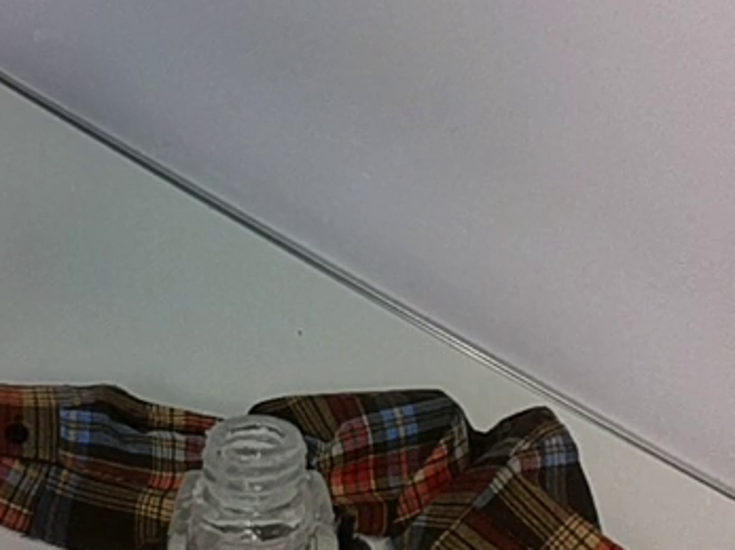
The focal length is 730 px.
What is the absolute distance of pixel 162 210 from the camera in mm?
690

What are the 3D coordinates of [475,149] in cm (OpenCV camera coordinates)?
(10.0, -11.3, 65.8)

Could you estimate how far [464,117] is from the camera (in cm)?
65.0

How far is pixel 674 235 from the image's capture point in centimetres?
61.4

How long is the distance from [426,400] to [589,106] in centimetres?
29.9

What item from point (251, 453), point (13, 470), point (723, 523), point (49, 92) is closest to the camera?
point (251, 453)

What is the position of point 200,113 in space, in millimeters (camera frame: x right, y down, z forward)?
(-179, -174, 758)

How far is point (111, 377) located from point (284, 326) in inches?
6.62

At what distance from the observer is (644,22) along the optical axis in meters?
0.558

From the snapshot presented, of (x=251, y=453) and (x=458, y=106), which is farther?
(x=458, y=106)

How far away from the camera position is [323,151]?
0.718 metres

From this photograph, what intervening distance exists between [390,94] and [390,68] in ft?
0.079

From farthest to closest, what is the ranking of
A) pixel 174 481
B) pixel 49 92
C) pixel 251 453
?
pixel 49 92
pixel 174 481
pixel 251 453

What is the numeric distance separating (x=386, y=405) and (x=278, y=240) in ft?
1.114

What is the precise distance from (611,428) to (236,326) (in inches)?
14.91

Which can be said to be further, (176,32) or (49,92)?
(49,92)

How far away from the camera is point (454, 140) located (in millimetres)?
662

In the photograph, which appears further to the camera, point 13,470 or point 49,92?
point 49,92

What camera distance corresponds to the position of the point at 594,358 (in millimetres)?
685

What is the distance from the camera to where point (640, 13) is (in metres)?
0.557

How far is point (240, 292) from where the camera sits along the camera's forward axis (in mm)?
628

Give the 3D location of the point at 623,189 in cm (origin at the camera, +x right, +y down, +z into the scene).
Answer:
(22.7, -7.1, 61.7)

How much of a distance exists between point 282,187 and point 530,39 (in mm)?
297
